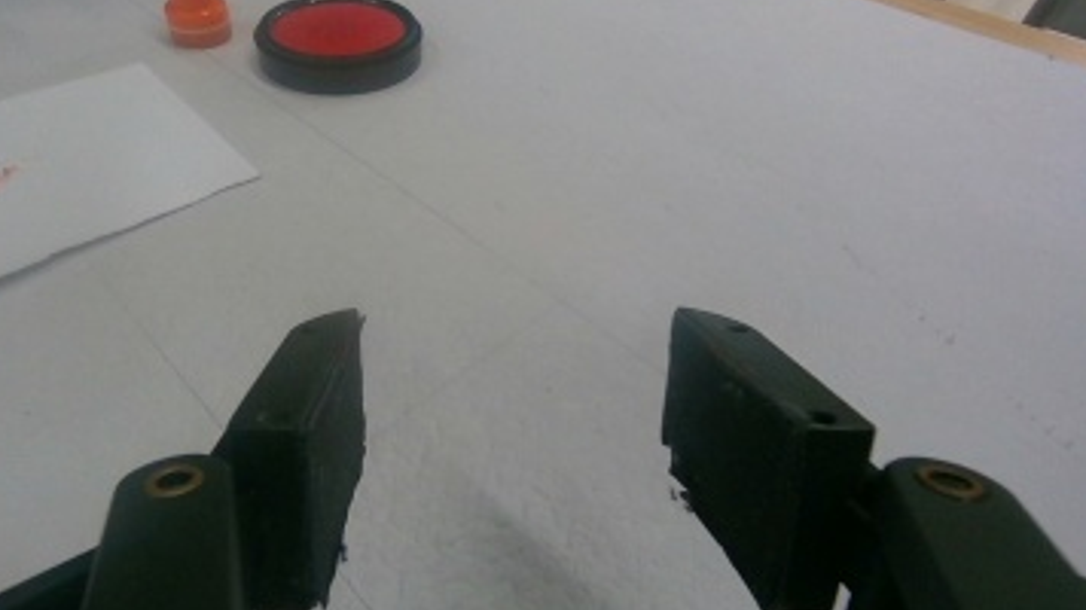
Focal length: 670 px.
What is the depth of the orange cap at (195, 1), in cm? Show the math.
Actual span ≈ 2.3 cm
Edge pixels: (165, 4), (223, 0)
Apparent span = √((223 − 165)² + (4 − 0)²) = 58 px
Distance = focal length × actual span ÷ apparent span = 670 × 2.3 ÷ 58 = 26.6 cm
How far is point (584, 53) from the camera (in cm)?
29.3
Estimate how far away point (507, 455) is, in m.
0.15
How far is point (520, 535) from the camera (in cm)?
13.9
